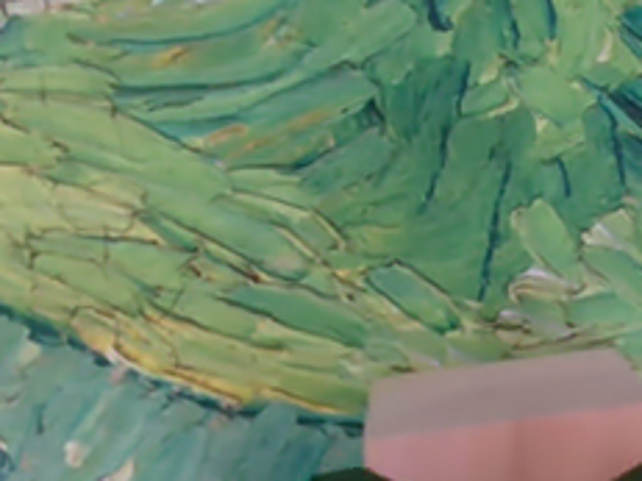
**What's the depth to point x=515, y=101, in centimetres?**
29.4 centimetres

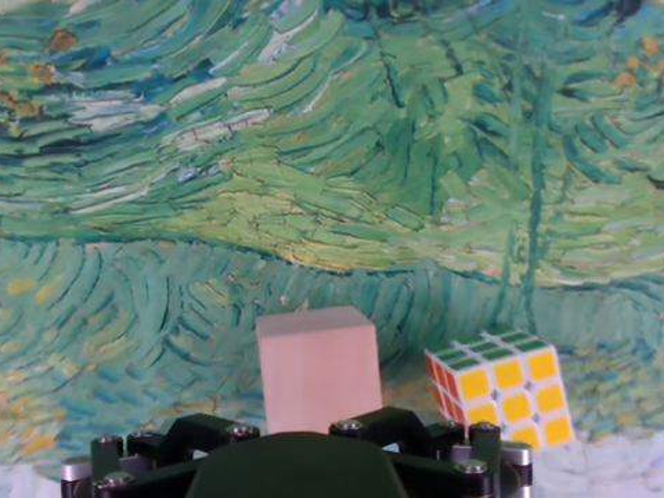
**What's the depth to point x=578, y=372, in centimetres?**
39.9 centimetres

